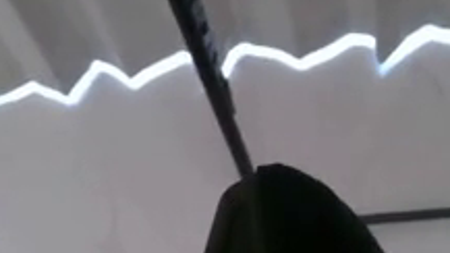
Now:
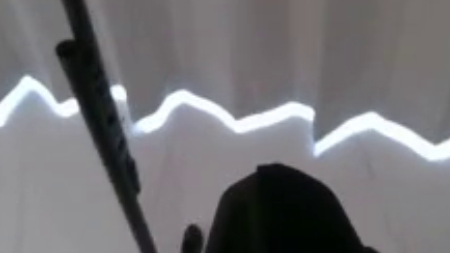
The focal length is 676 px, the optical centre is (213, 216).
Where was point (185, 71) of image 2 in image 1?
[243, 25]
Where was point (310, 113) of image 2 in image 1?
[369, 39]
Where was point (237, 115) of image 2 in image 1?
[298, 54]
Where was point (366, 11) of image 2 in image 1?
out of view
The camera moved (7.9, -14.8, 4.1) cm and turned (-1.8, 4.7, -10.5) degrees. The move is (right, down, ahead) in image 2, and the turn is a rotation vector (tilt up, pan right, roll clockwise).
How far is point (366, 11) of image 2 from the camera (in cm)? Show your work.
In image 1: out of view, so can't triangulate
Estimated depth: about 120.3 cm
